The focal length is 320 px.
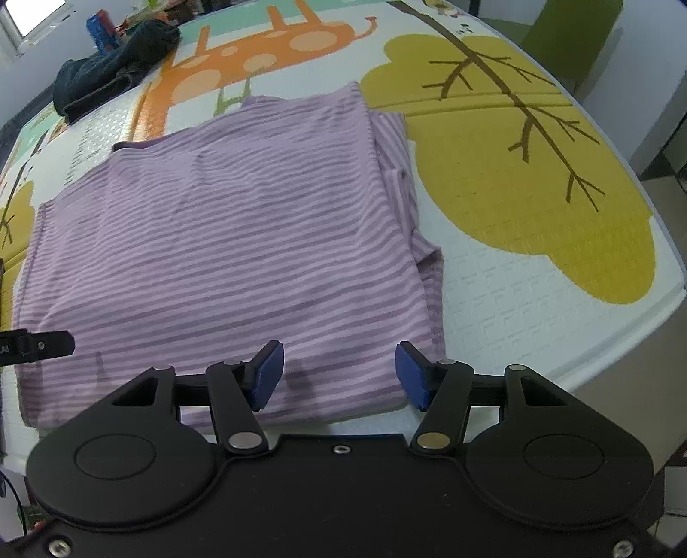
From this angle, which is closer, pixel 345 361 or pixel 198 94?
pixel 345 361

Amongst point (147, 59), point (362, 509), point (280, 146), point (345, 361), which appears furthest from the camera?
point (147, 59)

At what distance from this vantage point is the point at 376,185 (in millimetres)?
215

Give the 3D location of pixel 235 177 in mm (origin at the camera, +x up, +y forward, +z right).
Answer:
(82, 259, -93)

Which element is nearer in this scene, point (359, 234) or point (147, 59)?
point (359, 234)

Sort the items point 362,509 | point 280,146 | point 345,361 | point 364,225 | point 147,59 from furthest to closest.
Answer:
point 147,59
point 280,146
point 364,225
point 345,361
point 362,509

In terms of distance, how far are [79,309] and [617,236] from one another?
0.504 metres

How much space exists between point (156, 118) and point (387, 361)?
0.405 meters

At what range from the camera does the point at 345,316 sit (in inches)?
7.71

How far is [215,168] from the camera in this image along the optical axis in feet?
0.878

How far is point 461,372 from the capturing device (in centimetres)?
9.0

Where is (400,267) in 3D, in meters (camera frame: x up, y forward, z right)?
(0.002, 0.198, 0.036)

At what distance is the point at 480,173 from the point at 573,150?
5.51 inches

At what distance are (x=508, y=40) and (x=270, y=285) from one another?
1.726 feet

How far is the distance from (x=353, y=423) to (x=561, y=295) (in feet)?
0.598

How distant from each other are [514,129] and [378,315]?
25.3 cm

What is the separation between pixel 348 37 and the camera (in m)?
0.373

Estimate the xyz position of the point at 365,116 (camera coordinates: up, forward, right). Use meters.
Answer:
(0.137, 0.259, 0.020)

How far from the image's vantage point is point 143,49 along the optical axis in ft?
1.272

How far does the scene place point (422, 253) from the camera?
0.208 m

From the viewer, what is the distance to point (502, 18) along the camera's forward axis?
1.038 metres

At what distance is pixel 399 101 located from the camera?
302mm

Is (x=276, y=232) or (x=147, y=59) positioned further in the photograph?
(x=147, y=59)
